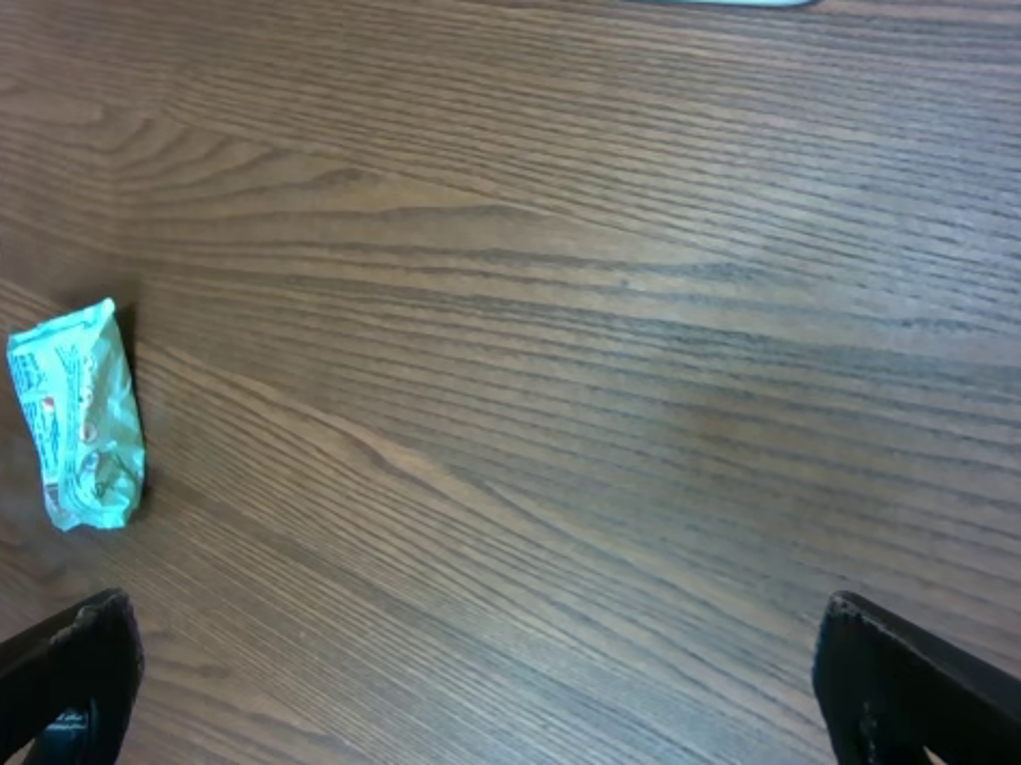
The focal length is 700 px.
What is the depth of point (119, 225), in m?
0.406
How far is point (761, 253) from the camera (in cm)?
26.3
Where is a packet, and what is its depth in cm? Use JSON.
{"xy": [65, 356], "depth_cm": 39.2}
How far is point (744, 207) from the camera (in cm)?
26.5
